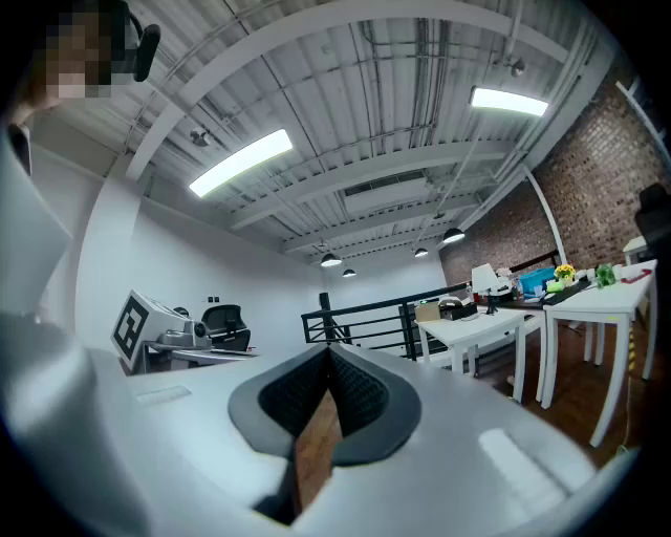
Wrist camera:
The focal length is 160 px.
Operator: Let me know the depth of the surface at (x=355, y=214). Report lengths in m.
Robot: about 3.747m
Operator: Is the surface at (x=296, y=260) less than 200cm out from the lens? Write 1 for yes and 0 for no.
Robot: 0
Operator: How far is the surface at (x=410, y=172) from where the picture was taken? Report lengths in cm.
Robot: about 228.7cm
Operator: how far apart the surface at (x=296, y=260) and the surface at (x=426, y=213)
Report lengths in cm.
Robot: about 395.1cm
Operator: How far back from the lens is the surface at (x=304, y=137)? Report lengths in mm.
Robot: about 1636mm
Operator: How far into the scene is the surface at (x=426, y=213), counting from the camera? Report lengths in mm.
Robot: about 3526mm
